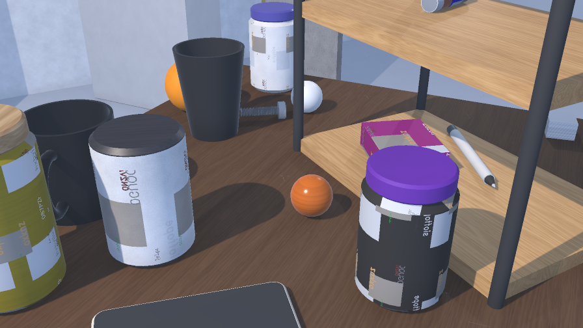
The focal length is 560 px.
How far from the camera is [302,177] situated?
516mm

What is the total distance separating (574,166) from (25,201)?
0.552m

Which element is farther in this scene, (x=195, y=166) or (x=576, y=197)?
(x=195, y=166)

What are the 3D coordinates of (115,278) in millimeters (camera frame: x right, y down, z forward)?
(-142, 92, 447)

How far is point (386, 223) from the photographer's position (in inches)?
14.89

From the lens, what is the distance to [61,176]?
1.604 ft

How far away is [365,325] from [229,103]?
33.8cm

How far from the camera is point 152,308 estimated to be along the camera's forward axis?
405 mm

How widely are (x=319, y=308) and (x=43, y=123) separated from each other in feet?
1.063

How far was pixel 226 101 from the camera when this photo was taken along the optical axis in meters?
0.648

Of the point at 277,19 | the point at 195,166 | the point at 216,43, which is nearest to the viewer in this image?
the point at 195,166

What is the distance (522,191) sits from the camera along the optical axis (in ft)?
1.209

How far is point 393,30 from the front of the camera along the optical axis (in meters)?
0.469

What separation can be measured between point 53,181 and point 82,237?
2.19 inches

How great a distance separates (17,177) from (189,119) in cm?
31.0

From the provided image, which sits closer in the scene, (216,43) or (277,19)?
(216,43)

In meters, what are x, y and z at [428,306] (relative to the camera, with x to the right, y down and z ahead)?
(0.101, 0.105, 0.409)

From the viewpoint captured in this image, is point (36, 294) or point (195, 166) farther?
point (195, 166)

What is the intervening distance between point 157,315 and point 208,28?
86.28 inches

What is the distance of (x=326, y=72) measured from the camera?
244.9 centimetres

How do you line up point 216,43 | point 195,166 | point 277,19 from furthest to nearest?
point 277,19 > point 216,43 > point 195,166

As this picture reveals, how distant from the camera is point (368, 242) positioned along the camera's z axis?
1.305ft

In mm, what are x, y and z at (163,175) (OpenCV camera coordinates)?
(-98, 9, 424)
